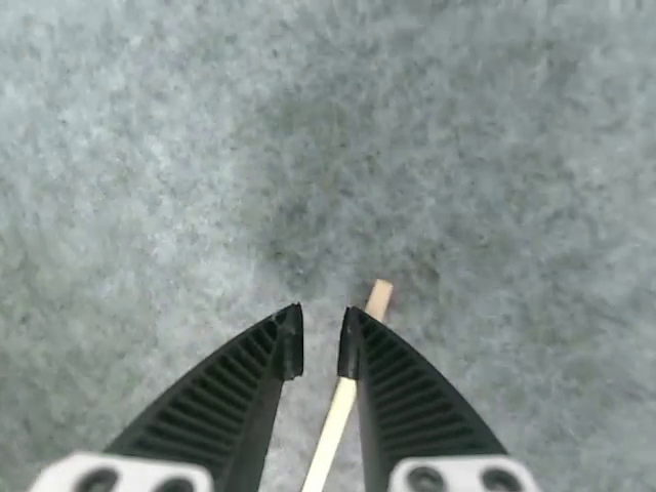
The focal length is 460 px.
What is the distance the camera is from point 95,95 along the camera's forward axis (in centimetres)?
13.4

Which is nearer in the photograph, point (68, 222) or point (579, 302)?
point (579, 302)

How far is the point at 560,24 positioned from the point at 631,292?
69 mm

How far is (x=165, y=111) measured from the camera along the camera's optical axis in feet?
0.432

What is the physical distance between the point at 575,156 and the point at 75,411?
16.9cm

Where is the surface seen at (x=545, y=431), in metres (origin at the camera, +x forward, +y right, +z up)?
(0.128, 0.057, -0.051)

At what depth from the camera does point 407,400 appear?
0.302 feet

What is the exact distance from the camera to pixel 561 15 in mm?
111

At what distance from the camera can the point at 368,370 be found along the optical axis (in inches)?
3.99

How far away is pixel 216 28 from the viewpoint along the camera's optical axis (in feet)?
0.412

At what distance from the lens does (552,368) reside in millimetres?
125

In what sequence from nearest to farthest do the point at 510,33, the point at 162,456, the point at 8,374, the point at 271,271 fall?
1. the point at 162,456
2. the point at 510,33
3. the point at 271,271
4. the point at 8,374

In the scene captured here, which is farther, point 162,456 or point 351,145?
point 351,145

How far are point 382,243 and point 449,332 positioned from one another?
31 mm

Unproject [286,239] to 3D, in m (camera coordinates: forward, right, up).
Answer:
(0.132, -0.015, 0.002)

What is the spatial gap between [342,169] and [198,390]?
0.066 m

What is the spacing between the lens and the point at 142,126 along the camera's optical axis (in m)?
0.134

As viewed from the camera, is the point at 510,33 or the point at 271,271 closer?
the point at 510,33

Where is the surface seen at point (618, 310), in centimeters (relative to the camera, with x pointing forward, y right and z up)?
(12.0, 7.2, -1.6)

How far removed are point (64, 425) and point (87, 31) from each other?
0.125 meters

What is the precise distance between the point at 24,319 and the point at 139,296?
4.3 cm

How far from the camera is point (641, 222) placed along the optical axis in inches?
4.54

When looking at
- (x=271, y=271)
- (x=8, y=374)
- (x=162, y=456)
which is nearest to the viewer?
(x=162, y=456)
